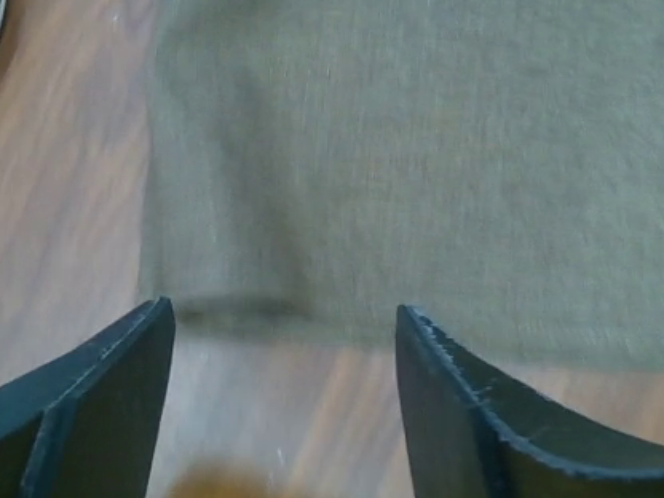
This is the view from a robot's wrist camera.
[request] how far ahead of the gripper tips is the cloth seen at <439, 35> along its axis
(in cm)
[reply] around 15.8 centimetres
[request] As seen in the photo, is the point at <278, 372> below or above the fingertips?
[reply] below
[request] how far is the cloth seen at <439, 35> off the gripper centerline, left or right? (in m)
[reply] 0.063 metres to the right
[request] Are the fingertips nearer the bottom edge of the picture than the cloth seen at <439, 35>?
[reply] yes
